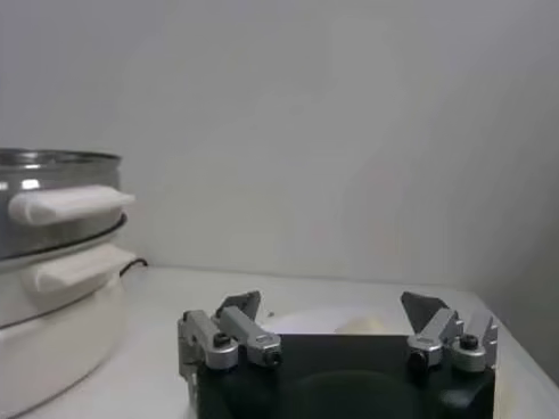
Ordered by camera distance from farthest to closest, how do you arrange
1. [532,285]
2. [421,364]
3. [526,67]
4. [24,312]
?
1. [532,285]
2. [526,67]
3. [24,312]
4. [421,364]

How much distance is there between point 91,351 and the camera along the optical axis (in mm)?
383

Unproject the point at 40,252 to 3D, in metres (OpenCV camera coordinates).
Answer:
(-0.188, 0.034, 0.315)

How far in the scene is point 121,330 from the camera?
17.07 inches

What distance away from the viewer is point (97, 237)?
1.175 feet

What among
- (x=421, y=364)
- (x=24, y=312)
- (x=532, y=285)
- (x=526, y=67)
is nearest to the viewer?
(x=421, y=364)

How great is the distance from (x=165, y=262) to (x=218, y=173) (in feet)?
0.66

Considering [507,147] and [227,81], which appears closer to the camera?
[507,147]

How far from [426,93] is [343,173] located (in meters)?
0.19

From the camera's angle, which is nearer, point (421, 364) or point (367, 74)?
point (421, 364)

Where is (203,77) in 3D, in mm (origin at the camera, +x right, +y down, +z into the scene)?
(-128, -223, 657)

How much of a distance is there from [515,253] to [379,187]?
256 millimetres

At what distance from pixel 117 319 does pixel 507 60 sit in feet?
2.12

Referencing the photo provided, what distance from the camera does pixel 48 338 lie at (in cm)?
33.6

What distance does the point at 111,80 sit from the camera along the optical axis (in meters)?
0.68

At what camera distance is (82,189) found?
0.34m

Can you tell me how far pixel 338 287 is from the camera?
0.65 meters

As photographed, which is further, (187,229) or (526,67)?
(187,229)

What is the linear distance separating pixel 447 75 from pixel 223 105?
37.4cm

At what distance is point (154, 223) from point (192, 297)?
18.8 centimetres

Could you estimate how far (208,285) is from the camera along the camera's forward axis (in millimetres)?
653

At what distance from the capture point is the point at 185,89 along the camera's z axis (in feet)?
2.19

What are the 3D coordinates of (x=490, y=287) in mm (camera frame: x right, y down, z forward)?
(366, 135, 620)
